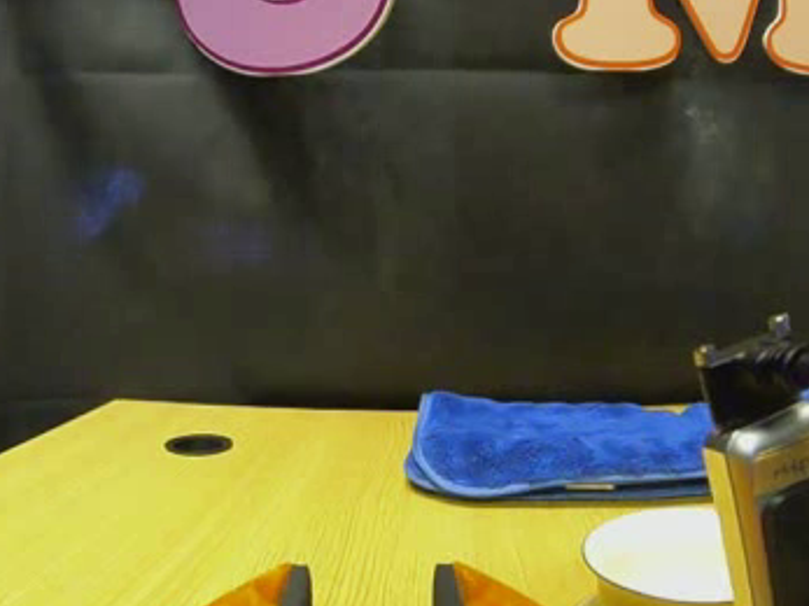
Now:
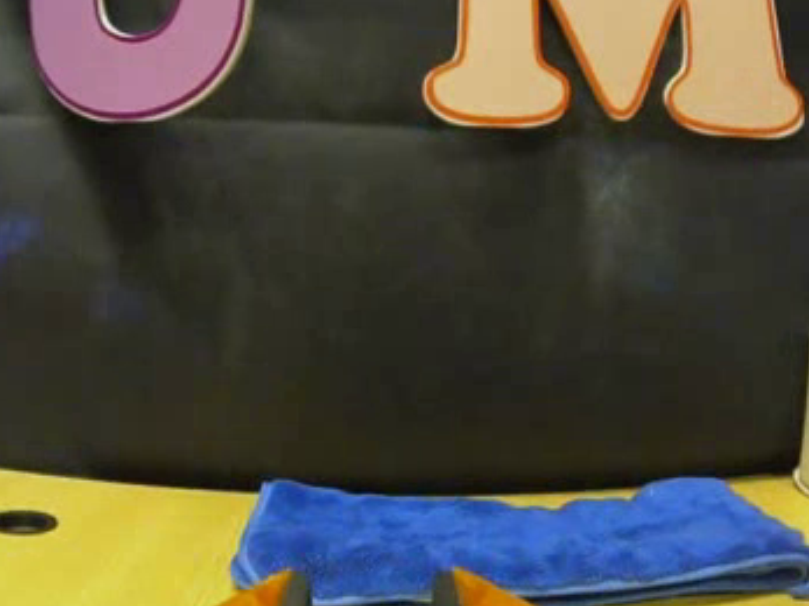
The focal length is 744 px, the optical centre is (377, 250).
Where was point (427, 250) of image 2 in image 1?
[561, 184]
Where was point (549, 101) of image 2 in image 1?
[663, 47]
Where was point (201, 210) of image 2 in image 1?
[352, 153]
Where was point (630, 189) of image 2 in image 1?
[737, 126]
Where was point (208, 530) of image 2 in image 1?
[377, 439]
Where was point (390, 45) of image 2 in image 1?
[521, 0]
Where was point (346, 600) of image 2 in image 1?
[512, 487]
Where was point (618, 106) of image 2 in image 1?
[724, 50]
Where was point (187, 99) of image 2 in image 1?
[340, 53]
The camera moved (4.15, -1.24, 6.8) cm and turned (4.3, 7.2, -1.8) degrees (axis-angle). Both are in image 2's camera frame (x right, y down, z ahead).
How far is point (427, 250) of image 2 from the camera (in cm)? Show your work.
In image 1: (561, 184)
Lens distortion: too large to triangulate
Depth by eye ≈ 58.1 cm
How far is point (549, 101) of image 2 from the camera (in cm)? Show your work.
In image 1: (663, 47)
Lens distortion: too large to triangulate
Depth by eye ≈ 57.1 cm
